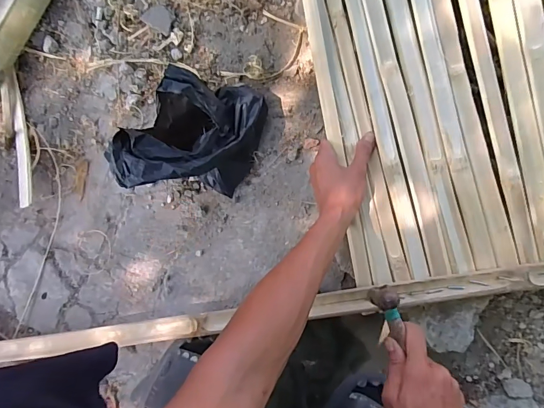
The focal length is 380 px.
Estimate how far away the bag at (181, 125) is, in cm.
57.5
